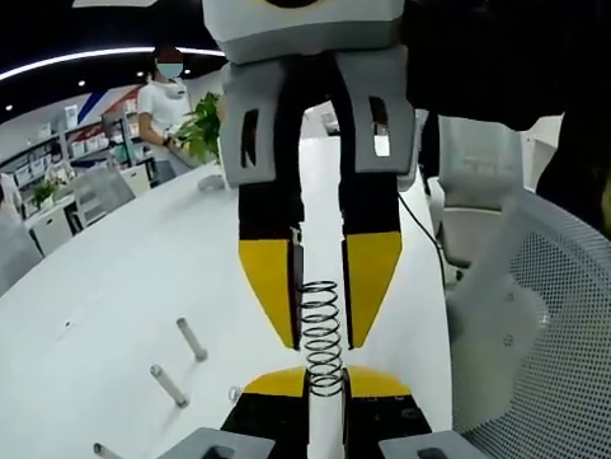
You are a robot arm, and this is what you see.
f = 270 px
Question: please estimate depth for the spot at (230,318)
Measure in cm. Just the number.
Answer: 33

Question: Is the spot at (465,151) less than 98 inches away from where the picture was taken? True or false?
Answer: true

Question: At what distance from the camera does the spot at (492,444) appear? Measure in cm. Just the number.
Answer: 13

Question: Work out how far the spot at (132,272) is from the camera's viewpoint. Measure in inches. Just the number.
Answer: 18

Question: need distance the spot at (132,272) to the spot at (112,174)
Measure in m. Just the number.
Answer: 2.17

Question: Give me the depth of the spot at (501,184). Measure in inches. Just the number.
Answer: 41

